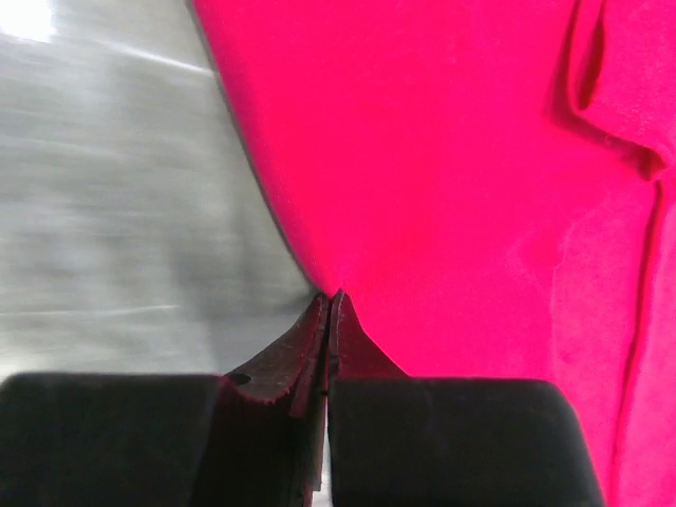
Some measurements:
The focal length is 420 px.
From the camera, how far is point (452,198)? Use mm. A rough figure will do. Reply in plain English. From the lens, point (452,198) is about 148 millimeters away.
Okay, how far behind point (153,218) does point (420,198) sit? Use mm. A rough figure will do. Reply in plain English. The range offset of point (420,198) beyond point (153,218) is 25 millimeters.
Estimate the distance that separates point (452,198) and point (187,154). Use mm. A rough figure will do. Reply in plain English. The real-world distance between point (452,198) and point (187,154) is approximately 89 millimeters.
Roughly how far is point (420,198) from point (319,262) in the actual scene? Use mm. A rough figure will do. Reply in plain English. Measured point to point, point (420,198) and point (319,262) are 42 millimeters apart.
Work out how far point (319,262) is from the camera's viewpoint. Use mm. A rough figure will do. Reply in plain English. In camera coordinates, point (319,262) has a depth of 143 millimeters.
Has point (454,316) got more than 70 millimeters of space between it and the camera? True or false? True
